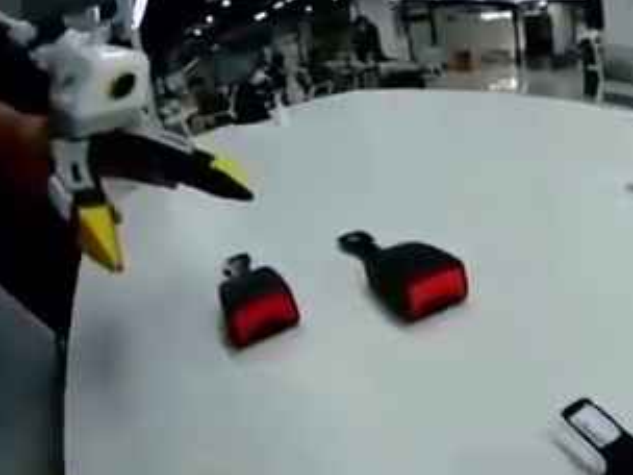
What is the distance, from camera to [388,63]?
17.849ft

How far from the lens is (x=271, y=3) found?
18.674 ft

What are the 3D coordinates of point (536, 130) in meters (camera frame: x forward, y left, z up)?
(0.720, -0.386, 0.215)

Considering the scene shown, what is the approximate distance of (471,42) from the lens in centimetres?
552.7

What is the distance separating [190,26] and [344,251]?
652.8cm

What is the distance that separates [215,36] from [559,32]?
4.699 meters

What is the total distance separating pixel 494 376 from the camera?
0.705 ft

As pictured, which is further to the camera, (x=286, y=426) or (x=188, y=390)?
(x=188, y=390)

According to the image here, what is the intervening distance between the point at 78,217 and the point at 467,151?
0.554 m

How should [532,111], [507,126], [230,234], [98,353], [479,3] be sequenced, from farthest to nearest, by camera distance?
[479,3]
[532,111]
[507,126]
[230,234]
[98,353]

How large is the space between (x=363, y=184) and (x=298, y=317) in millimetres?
309

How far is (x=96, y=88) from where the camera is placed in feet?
0.925

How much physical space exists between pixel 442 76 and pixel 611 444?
6273 millimetres

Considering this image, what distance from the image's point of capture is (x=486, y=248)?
1.139ft

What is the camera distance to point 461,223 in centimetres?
40.2

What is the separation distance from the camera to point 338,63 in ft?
18.325

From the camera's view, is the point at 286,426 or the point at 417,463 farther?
the point at 286,426

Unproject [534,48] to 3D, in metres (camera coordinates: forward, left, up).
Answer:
(5.162, -2.784, 2.776)

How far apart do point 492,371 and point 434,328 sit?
5.4 centimetres

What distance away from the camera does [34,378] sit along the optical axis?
0.312 meters

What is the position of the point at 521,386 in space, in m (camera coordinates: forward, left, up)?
(0.202, -0.107, -0.076)

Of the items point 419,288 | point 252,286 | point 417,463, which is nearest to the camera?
point 417,463

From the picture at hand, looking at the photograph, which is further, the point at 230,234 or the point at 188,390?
the point at 230,234
